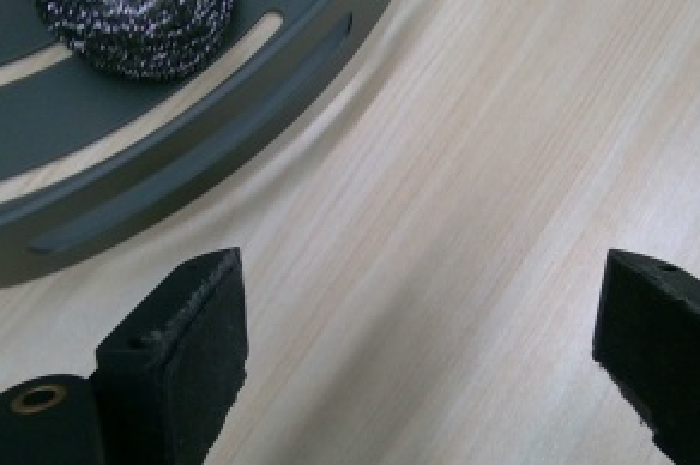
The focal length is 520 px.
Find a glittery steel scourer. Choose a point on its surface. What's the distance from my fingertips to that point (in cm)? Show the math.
Where the fingertips would meet: at (420, 284), depth ≈ 11.4 cm
Glittery steel scourer: at (133, 17), depth ≈ 14.2 cm
Forward = object depth - fingertip depth = 14.2 - 11.4 = 2.8 cm
Right of the fingertips ≈ -7.7 cm
Down from the fingertips ≈ -7.1 cm
Distance = √(forward² + right² + down²) = √(2.8² + (-7.7)² + (-7.1)²) = 10.8 cm
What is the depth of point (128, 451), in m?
0.068
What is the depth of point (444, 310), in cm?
16.2
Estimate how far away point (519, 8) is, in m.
0.189
